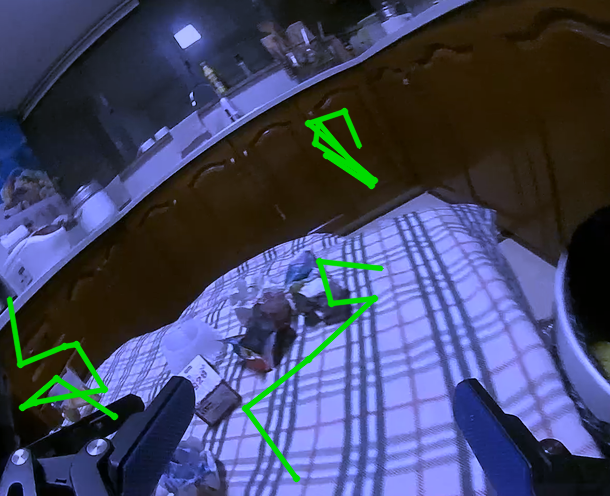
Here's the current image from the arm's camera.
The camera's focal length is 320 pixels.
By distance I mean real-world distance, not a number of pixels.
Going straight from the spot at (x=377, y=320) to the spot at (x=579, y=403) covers 18.8cm.
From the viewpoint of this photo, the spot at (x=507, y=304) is 19.3cm away.
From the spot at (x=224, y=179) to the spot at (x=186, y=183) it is 19.1cm.
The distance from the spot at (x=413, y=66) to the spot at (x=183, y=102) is 157.8cm.
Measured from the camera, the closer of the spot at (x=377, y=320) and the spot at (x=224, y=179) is the spot at (x=377, y=320).
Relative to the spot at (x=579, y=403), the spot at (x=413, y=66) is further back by 78.1cm.
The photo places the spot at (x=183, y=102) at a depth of 188.5cm.
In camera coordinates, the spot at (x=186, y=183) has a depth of 144.9cm.
